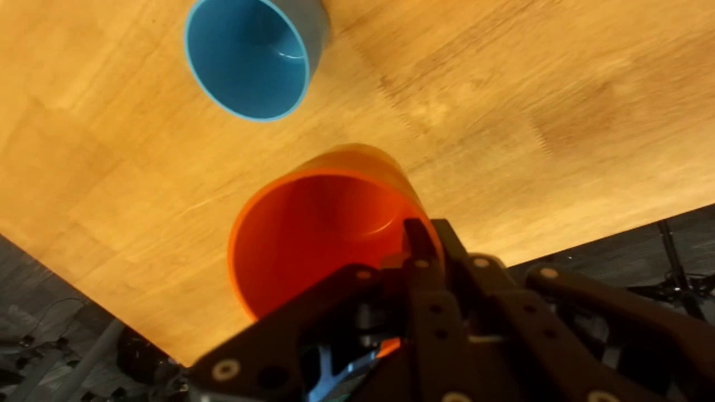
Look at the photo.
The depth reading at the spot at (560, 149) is 32.2 centimetres.
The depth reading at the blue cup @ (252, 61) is 30.0 centimetres.
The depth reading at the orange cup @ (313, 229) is 22.0 centimetres.
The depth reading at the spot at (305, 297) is 10.8 centimetres.
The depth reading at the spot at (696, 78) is 27.1 centimetres.
